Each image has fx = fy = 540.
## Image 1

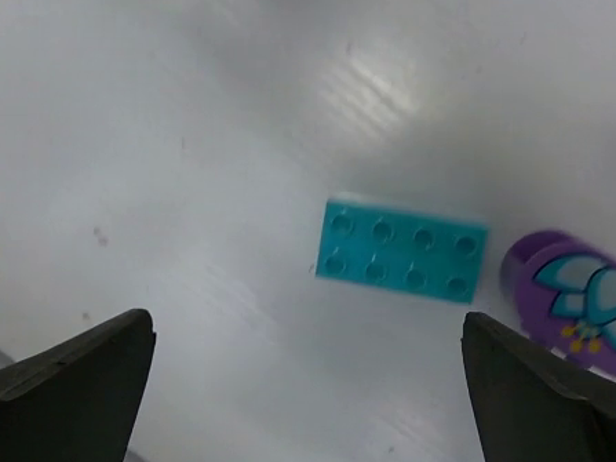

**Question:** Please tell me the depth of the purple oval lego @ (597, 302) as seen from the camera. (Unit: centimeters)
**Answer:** 18.7

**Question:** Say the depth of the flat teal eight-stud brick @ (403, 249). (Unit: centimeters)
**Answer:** 20.9

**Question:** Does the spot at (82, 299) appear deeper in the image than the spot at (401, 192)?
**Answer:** Yes

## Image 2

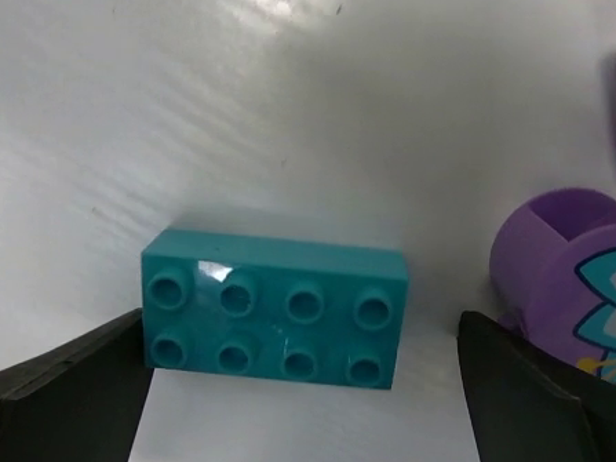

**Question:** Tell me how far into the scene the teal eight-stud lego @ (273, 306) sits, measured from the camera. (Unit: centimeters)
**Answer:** 12.6

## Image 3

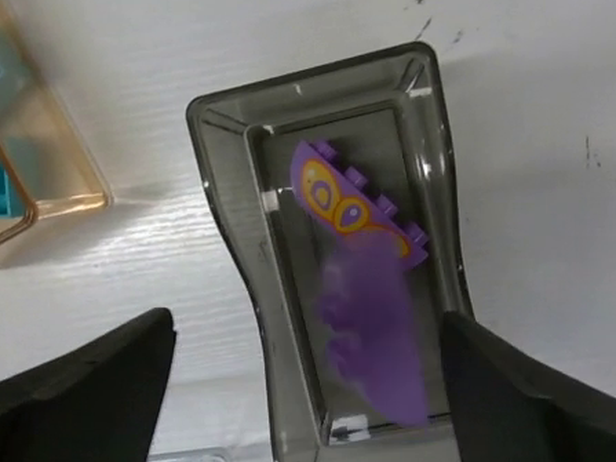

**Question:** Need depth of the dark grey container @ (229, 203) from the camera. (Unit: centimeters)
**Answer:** 17.8

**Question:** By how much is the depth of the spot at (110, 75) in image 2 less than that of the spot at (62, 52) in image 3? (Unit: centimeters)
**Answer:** 10.5

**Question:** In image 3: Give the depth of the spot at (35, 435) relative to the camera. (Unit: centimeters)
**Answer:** 8.2

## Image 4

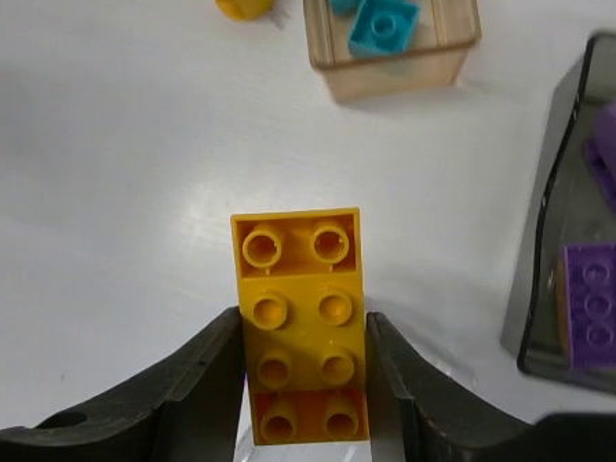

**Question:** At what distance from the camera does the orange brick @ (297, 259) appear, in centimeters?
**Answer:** 13.5

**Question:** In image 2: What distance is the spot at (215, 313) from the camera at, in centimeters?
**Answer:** 12.7

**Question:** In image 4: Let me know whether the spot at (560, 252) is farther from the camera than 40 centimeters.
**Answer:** No

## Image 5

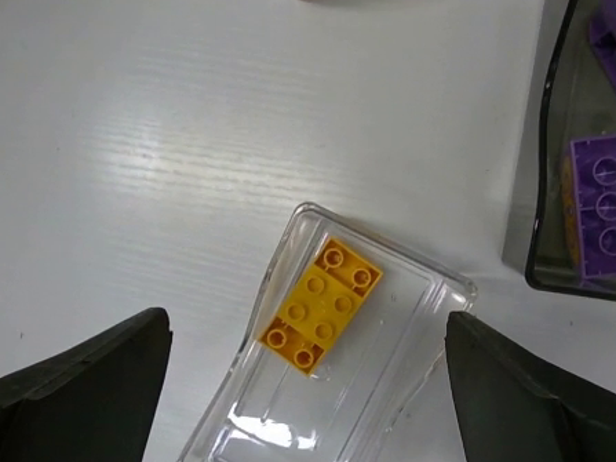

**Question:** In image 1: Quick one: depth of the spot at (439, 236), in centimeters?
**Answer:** 20.6

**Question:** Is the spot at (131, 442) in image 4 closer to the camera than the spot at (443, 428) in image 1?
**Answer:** Yes

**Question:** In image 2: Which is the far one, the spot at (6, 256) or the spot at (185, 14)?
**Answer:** spot at (6, 256)

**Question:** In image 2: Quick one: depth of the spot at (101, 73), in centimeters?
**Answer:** 13.2

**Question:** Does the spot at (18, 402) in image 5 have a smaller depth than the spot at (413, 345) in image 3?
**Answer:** Yes

